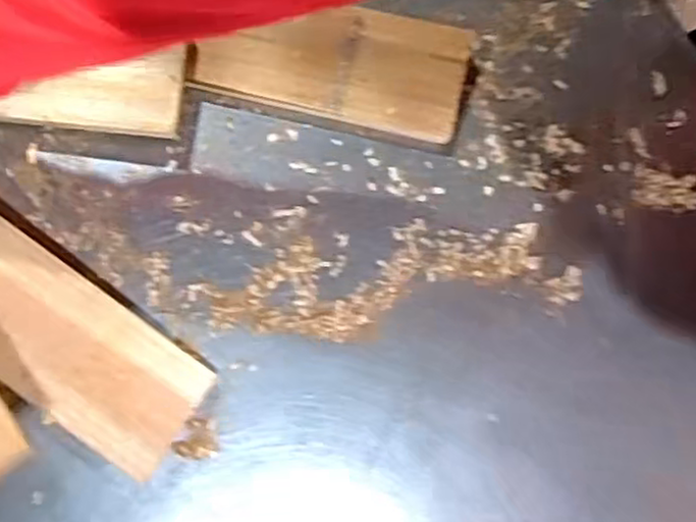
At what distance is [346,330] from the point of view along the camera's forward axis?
19.14 inches

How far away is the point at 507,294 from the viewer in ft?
1.662

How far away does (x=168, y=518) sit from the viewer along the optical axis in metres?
0.452

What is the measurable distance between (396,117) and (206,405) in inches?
9.16

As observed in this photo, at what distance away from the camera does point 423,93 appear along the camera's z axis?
20.00 inches

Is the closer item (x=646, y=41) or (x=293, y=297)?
(x=293, y=297)

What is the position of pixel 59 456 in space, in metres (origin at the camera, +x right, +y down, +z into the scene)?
(-0.186, 0.124, 0.449)

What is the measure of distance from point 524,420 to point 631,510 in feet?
0.264

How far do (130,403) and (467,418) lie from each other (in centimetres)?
21.6

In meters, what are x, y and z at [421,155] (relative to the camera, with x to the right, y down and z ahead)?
(0.048, -0.076, 0.517)

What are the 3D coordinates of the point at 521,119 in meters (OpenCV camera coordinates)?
(0.119, -0.102, 0.534)

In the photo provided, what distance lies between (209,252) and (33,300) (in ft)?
0.390

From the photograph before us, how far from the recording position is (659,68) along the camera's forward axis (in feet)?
1.808

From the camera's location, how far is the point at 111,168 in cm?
48.5

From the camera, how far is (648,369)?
0.518m

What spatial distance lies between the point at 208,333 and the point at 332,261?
0.317 feet

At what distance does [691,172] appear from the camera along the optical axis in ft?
1.757

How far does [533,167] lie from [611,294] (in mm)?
99

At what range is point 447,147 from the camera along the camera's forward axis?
521mm
